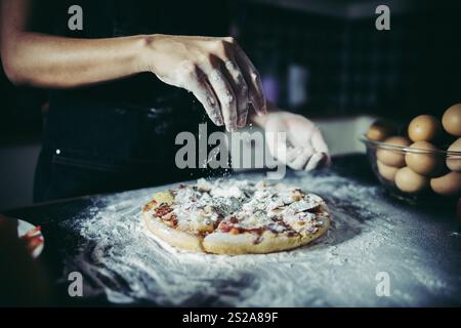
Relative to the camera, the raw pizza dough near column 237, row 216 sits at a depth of 68.7 centimeters.
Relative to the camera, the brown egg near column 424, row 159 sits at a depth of 71.5 centimeters.
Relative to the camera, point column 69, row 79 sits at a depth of 73.6 centimeters.
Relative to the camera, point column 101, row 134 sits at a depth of 85.3 centimeters.
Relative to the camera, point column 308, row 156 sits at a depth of 78.6 centimeters.
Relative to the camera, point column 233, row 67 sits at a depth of 64.8 centimeters.
